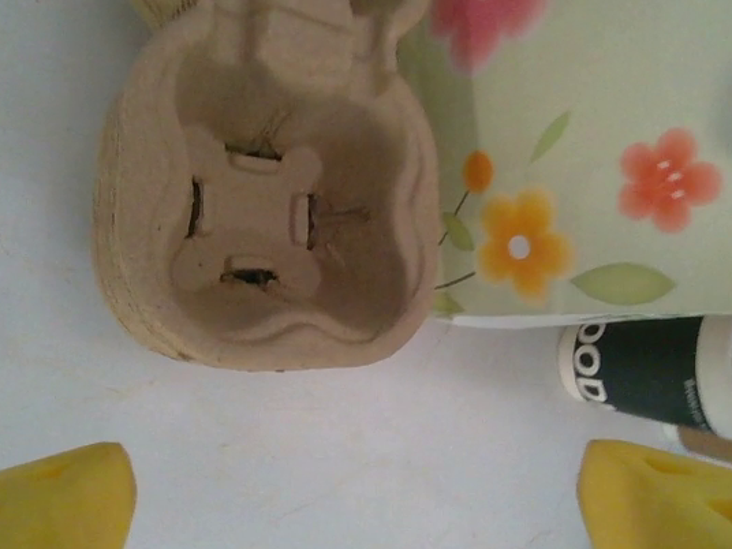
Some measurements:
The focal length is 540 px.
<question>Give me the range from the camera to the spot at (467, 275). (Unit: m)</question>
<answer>Roughly 0.22 m.</answer>
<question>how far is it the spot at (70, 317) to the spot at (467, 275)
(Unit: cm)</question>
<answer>Close to 16 cm.</answer>
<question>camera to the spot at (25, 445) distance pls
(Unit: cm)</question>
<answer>Roughly 18 cm from the viewpoint.</answer>
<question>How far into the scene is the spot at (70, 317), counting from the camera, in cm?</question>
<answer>The camera is 19 cm from the spot at (70, 317).</answer>
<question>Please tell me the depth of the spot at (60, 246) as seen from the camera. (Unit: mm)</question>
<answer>I'd say 193 mm.</answer>
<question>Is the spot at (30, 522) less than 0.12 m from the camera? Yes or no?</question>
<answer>Yes</answer>
